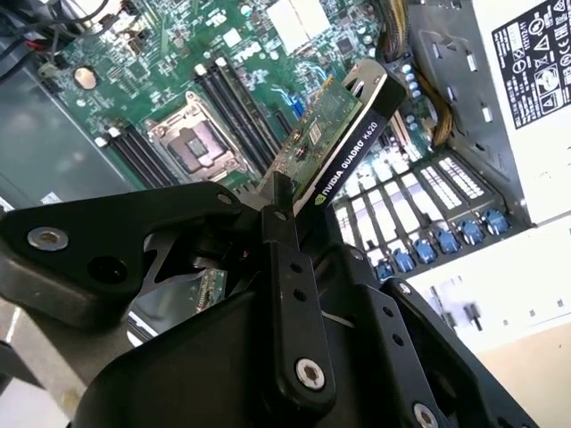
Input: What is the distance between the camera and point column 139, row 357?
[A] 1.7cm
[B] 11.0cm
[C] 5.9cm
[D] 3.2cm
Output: C
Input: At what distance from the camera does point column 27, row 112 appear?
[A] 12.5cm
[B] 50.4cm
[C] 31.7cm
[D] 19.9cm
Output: C
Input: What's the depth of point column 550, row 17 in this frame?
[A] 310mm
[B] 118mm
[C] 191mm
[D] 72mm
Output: C
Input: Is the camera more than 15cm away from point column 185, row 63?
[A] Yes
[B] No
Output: A
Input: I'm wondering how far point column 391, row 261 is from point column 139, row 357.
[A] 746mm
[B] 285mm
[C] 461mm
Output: B
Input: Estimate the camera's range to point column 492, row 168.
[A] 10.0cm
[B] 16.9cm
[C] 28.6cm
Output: C
